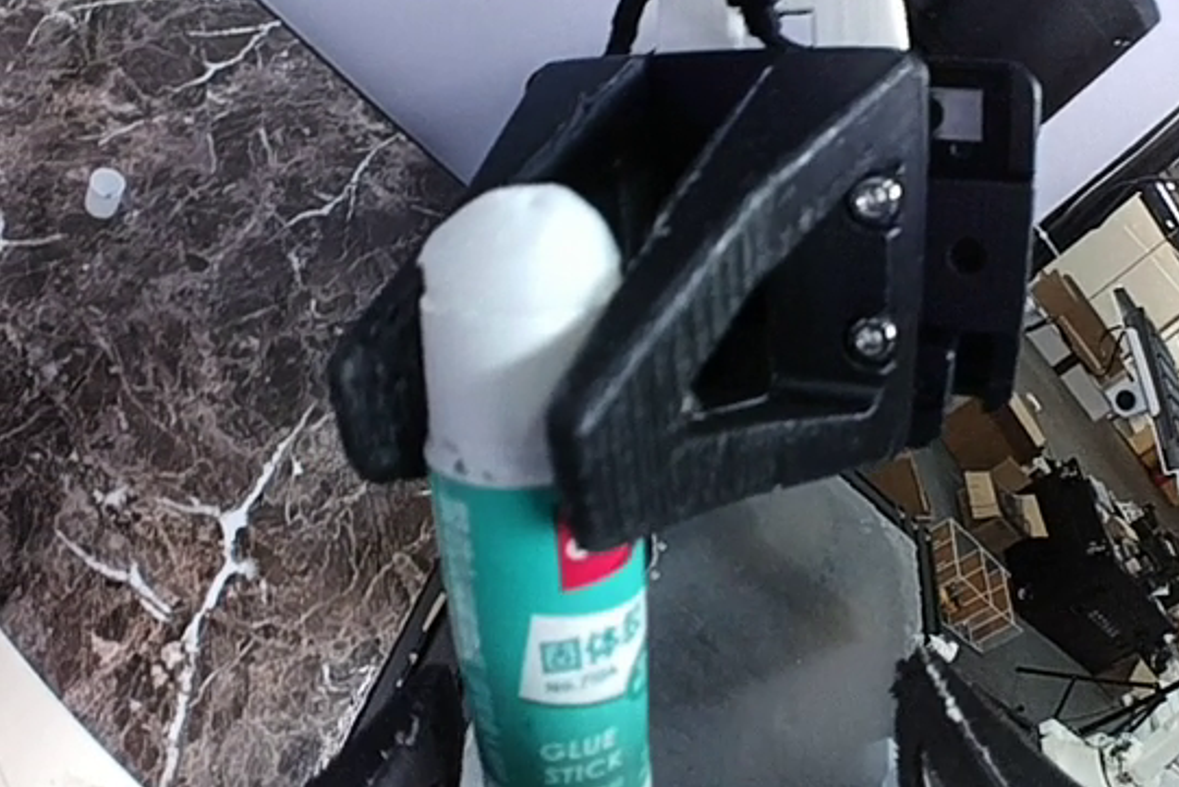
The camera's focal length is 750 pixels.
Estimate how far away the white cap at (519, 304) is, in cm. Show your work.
Actual size: about 2.9 cm
Edge pixels: (519, 186), (519, 485)
Size in pixels = 485 - 186 = 299 px
Distance from the camera = focal length * actual size / size in pixels = 750 * 2.9 / 299 = 7.3 cm
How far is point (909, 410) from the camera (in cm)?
11.7
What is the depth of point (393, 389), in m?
0.074
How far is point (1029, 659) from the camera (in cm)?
281.6
